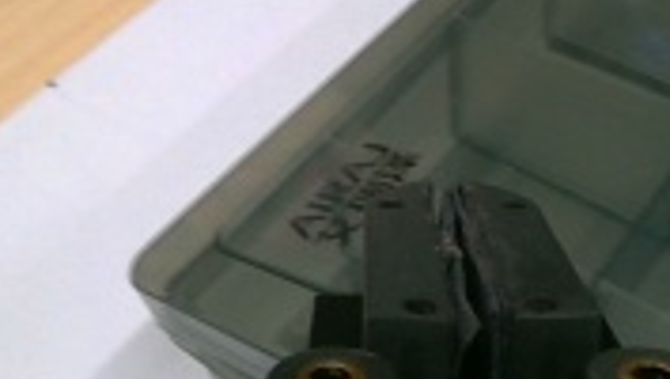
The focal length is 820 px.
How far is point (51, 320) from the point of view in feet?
0.69

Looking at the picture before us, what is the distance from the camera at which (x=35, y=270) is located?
221 mm

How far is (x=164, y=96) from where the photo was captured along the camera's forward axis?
0.26m

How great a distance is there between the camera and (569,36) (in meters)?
0.24

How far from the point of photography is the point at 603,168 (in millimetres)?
198

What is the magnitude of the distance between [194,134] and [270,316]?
4.27 inches

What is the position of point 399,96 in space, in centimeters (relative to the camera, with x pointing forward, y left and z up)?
(19.2, -1.5, 2.1)

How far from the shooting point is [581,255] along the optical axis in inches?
7.83

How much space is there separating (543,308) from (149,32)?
0.732 feet

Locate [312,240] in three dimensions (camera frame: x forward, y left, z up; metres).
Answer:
(0.161, 0.004, -0.010)

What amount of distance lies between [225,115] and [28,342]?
0.09m

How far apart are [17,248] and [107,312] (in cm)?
3.7

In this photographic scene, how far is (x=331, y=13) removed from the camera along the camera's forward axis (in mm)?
275

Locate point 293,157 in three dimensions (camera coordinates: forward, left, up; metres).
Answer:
(0.175, 0.008, 0.006)

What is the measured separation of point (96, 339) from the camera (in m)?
0.20

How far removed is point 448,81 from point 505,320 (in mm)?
138

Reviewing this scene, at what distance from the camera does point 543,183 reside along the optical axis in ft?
0.70

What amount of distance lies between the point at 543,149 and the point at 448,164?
0.090 ft
